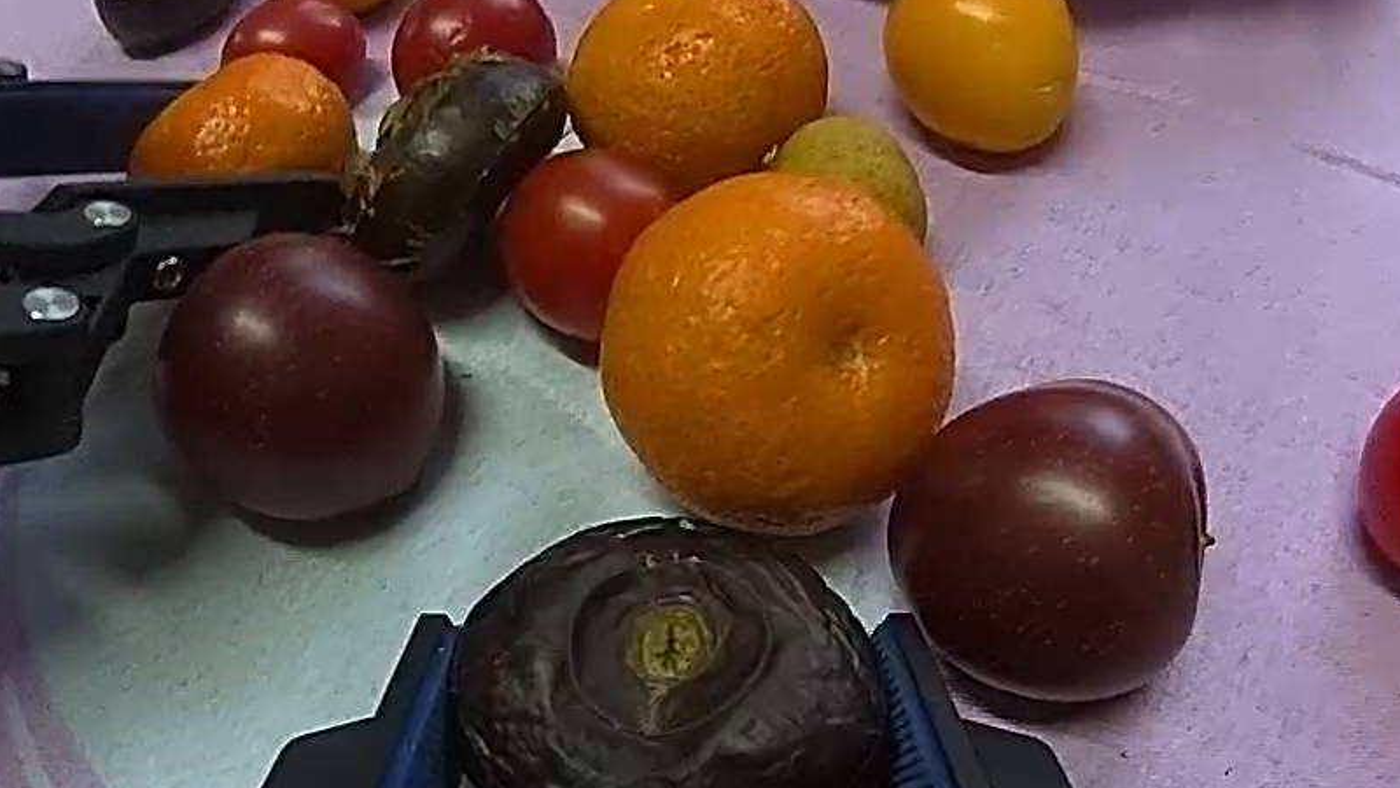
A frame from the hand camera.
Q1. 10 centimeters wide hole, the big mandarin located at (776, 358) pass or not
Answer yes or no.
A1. yes

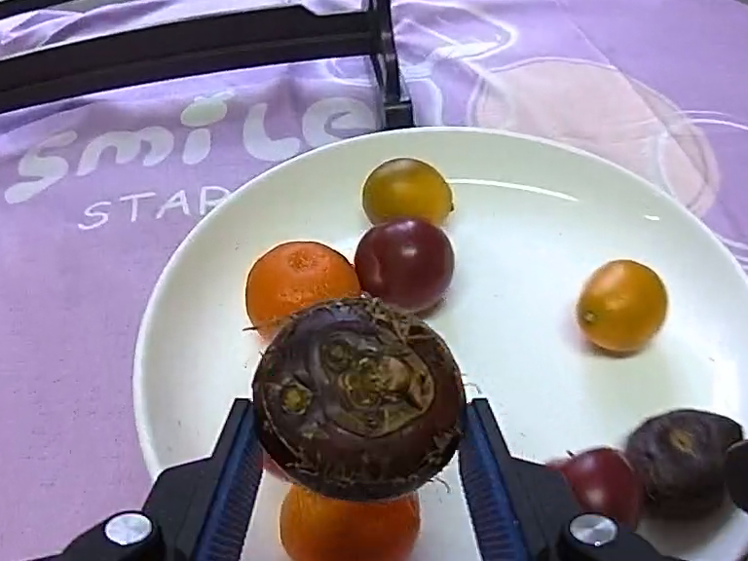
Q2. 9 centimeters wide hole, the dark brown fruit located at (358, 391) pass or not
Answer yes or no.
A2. yes

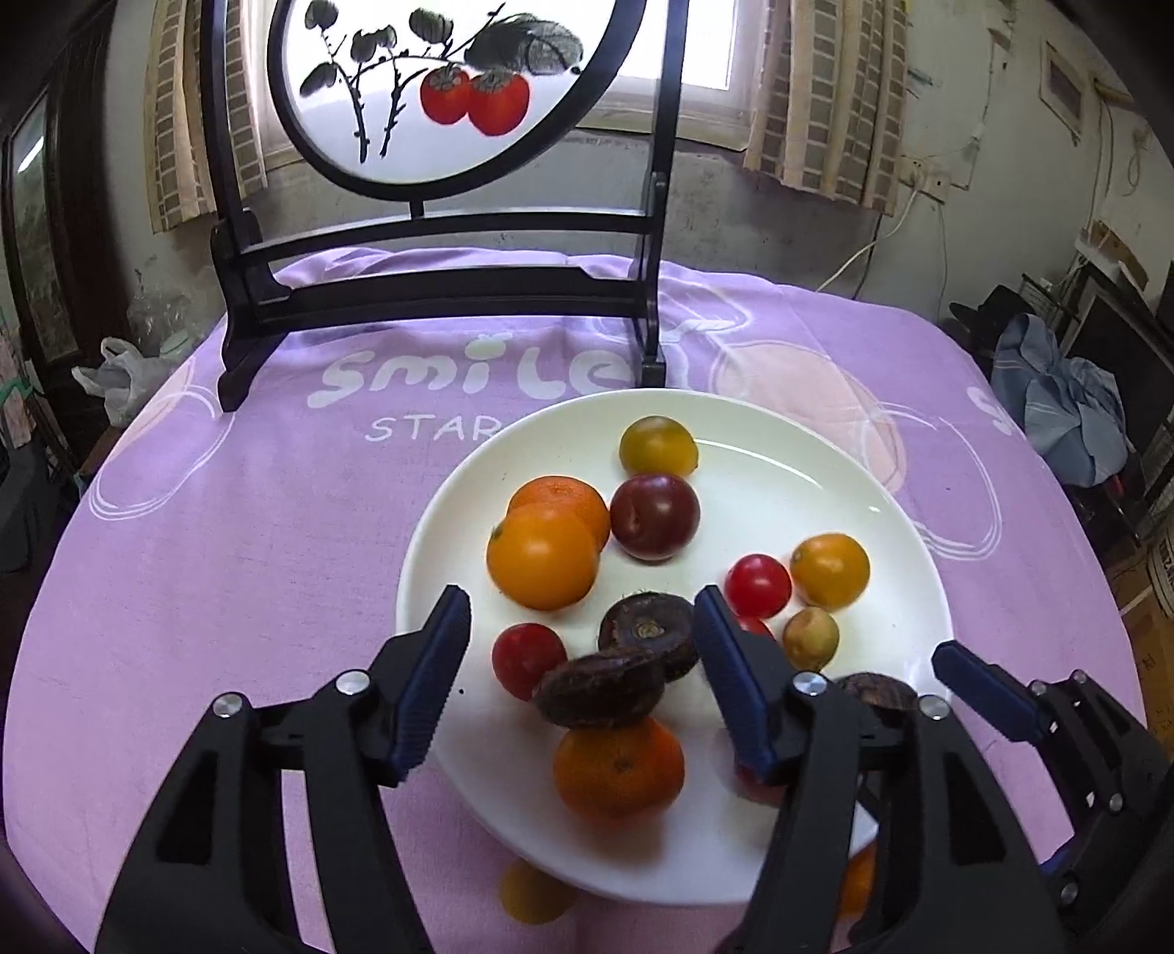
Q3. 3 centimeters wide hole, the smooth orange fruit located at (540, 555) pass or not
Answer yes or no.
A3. no

